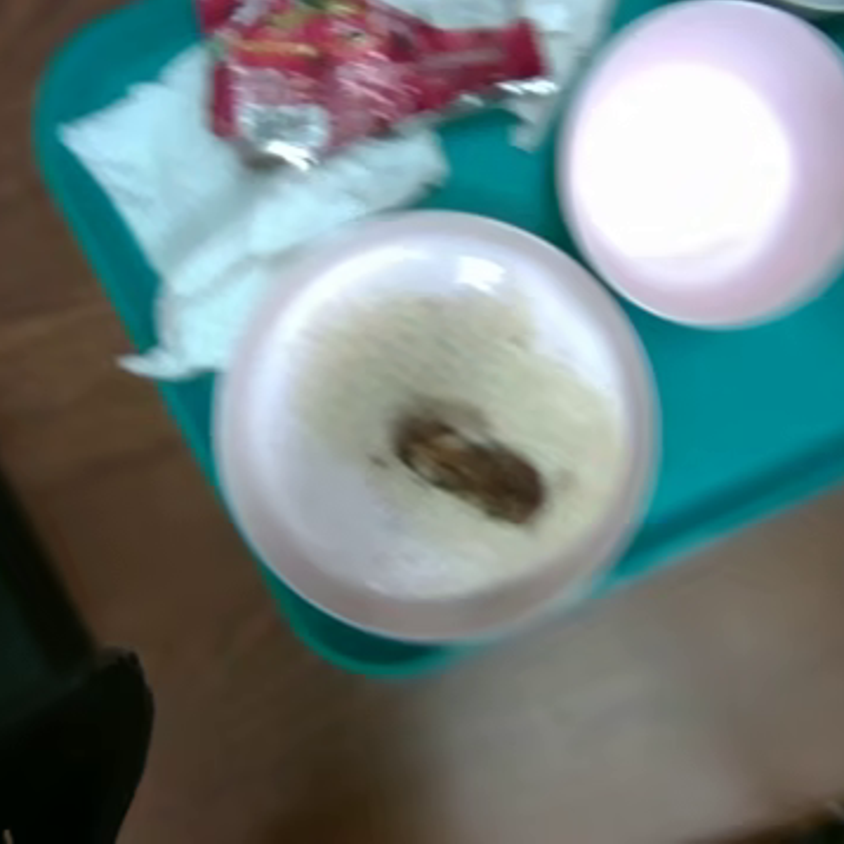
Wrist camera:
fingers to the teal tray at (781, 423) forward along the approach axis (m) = 0.25
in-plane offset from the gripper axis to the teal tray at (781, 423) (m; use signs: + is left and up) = -0.12, -0.08
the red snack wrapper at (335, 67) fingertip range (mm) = 270
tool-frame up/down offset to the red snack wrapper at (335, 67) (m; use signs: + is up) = 0.07
